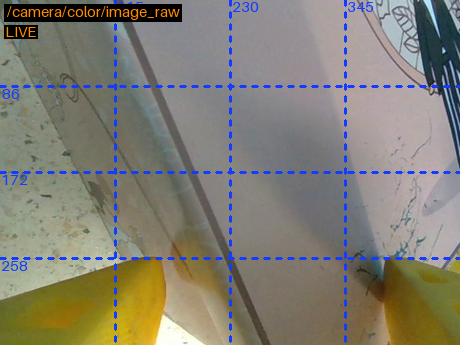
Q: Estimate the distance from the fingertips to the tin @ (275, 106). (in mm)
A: 45
